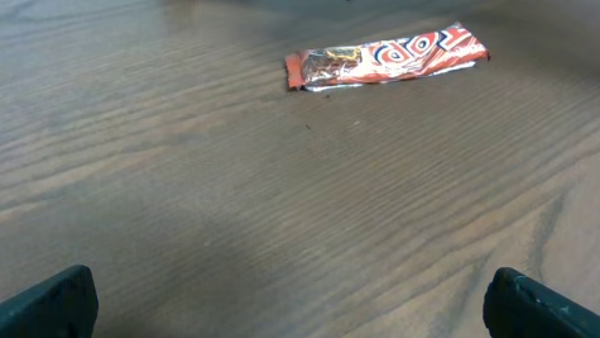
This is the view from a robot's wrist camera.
From this vantage point, how far off is the red-brown foil-wrapped chocolate snack bar seen at (427, 55)? In centimeters, please. Roughly is fine.
=> 35 centimeters
What's the biggest dimension of the red-brown foil-wrapped chocolate snack bar seen at (427, 55)? In centimeters, please. Roughly is fine.
=> 17 centimeters
